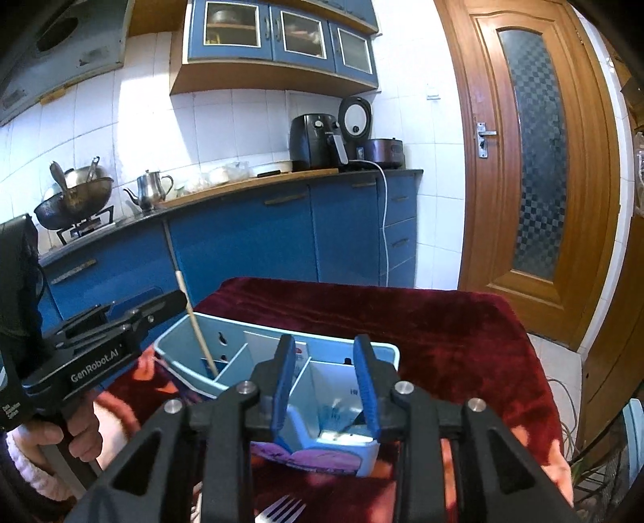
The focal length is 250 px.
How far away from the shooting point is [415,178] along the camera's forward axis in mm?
1227

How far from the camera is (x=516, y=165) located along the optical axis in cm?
78.3

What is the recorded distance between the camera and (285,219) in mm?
760

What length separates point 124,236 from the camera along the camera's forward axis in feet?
1.471

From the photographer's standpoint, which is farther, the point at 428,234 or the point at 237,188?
the point at 428,234

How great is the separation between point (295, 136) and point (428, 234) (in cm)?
90.7

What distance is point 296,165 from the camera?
1050mm

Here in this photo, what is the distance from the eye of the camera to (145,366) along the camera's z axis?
0.304m

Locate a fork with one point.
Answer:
[281,510]

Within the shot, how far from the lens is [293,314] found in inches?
15.59

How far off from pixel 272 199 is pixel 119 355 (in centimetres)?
67.1

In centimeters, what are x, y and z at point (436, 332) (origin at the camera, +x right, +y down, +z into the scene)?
(15.8, 7.4, 31.2)

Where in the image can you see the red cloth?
(422, 322)

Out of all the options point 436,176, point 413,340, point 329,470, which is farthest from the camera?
point 436,176

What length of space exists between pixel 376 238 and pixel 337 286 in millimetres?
711

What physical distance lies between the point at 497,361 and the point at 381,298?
0.718ft

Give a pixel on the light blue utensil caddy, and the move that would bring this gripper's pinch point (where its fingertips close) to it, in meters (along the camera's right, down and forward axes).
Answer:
[386, 351], offset (0.042, 0.012, 0.029)

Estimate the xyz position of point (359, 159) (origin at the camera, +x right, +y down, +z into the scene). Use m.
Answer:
(0.183, -0.598, 1.126)

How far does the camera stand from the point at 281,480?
155 mm

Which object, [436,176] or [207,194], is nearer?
[207,194]
